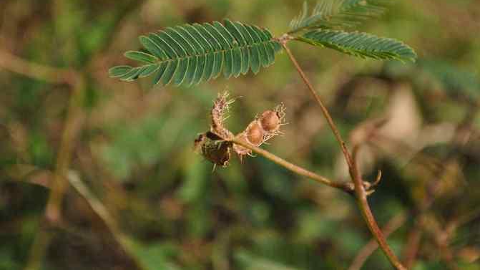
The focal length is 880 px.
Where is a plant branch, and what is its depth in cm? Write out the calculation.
Position in the image: (319, 104)
Edge pixels: (282, 39), (355, 182)
Size in the image = √((355 − 282)² + (182 − 39)²) = 161 px
True size ≈ 3.2 cm
Distance from the camera = focal length × true size ÷ size in the image = 880 × 3.2 ÷ 161 = 17.5 cm
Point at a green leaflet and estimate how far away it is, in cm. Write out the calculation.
Position in the image: (199, 53)
Edge pixels: (109, 69), (278, 43)
Size in the image = √((278 − 109)² + (69 − 43)²) = 171 px
True size ≈ 3.4 cm
Distance from the camera = focal length × true size ÷ size in the image = 880 × 3.4 ÷ 171 = 17.5 cm
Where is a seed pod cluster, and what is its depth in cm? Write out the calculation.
Position in the image: (223, 136)
Edge pixels: (194, 147), (285, 114)
Size in the image = √((285 − 194)² + (147 − 114)²) = 97 px
True size ≈ 1.9 cm
Distance from the camera = focal length × true size ÷ size in the image = 880 × 1.9 ÷ 97 = 17.2 cm
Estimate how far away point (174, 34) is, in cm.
17.4
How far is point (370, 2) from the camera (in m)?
0.204
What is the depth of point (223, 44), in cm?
17.6
